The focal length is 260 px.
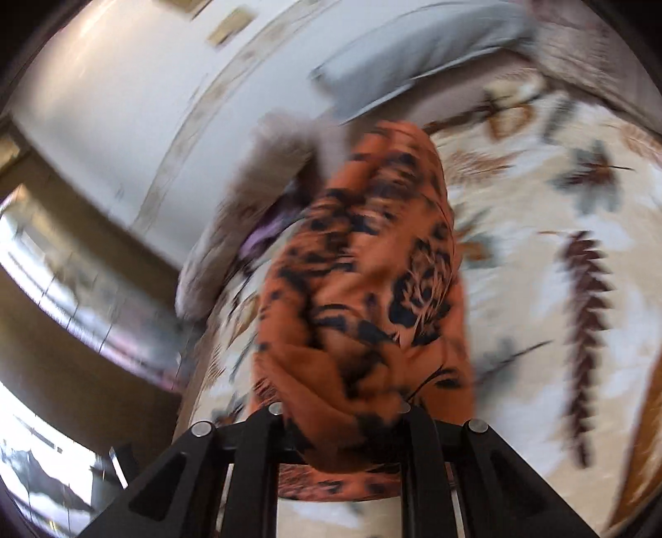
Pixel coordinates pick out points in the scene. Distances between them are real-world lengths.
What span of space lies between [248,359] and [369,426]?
1.556 feet

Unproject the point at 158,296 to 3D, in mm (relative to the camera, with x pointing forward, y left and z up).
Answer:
(992, 836, -21)

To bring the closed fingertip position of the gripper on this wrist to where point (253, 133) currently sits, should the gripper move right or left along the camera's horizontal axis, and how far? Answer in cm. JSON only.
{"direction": "left", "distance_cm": 17.7}

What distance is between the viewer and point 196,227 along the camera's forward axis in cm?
104.6

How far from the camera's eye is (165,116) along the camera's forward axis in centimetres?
64.4

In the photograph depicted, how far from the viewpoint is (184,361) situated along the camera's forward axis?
97.8 centimetres

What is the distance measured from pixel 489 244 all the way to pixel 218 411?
57.4cm

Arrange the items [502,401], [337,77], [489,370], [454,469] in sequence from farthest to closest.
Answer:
1. [337,77]
2. [489,370]
3. [502,401]
4. [454,469]

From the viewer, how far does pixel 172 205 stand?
3.120 ft

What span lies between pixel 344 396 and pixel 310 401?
0.011 m

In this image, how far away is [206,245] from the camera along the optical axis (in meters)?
0.586

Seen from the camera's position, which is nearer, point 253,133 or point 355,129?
point 253,133

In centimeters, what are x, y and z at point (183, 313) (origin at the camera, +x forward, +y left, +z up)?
(78.5, 54.0, -7.8)

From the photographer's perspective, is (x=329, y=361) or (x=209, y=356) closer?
(x=329, y=361)

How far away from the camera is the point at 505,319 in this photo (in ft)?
0.701

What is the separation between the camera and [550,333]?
0.560 ft

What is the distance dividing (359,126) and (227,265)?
50.8cm

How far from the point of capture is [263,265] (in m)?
0.691

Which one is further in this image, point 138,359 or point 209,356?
point 138,359

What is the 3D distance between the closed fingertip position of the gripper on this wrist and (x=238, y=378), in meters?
0.437

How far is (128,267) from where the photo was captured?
90.0cm

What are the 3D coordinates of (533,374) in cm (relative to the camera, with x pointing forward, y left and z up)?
(16.4, -17.2, -7.2)

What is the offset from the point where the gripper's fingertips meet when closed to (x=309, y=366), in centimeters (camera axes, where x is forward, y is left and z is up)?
(-5.5, 0.9, 1.4)

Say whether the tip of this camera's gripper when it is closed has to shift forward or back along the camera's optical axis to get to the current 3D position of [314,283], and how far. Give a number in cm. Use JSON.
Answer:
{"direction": "back", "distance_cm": 3.8}

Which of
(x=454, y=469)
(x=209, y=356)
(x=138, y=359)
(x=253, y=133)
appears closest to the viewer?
(x=454, y=469)

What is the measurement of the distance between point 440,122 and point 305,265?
532 mm

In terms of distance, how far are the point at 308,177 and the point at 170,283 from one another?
91.1 centimetres
